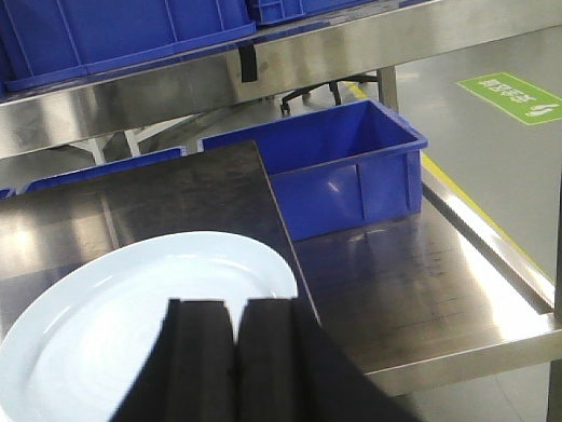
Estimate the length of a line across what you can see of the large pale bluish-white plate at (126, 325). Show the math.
Real span ≈ 17.9 cm
Edge pixels: (7, 415), (245, 237)
Span in pixels = √((245 - 7)² + (415 - 237)²) = 297 px
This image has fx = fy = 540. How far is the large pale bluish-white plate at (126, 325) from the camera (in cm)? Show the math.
Depth = focal length · real span / span in pixels = 540 · 17.9 / 297 = 32.5 cm
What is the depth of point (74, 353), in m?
0.332
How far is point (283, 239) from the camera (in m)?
0.409
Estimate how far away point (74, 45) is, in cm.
67.7
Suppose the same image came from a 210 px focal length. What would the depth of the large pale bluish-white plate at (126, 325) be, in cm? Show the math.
Depth = focal length · real span / span in pixels = 210 · 17.9 / 297 = 12.7 cm
